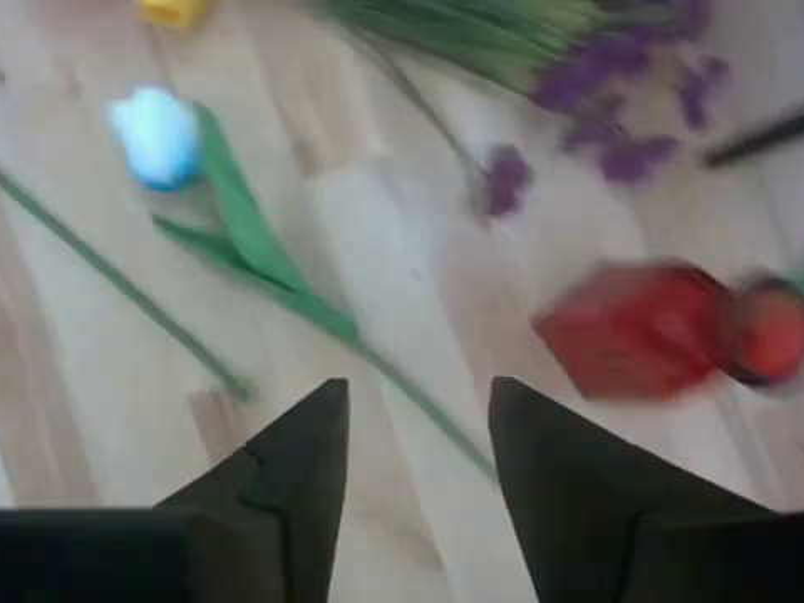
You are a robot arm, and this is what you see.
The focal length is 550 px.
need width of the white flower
0.033 m
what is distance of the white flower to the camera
0.235 m
